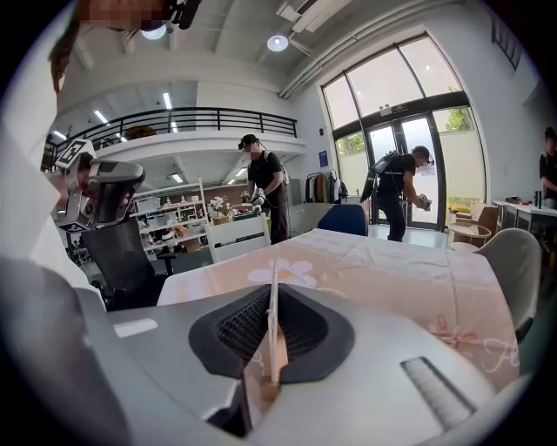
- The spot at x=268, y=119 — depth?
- Depth: 3.53 metres.
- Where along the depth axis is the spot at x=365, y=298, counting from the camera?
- That's 0.20 metres.
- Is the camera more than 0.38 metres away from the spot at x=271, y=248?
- yes
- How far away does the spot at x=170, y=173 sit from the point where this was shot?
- It's about 3.99 metres away.
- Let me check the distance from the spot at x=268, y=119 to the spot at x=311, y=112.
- I get 1.37 metres.
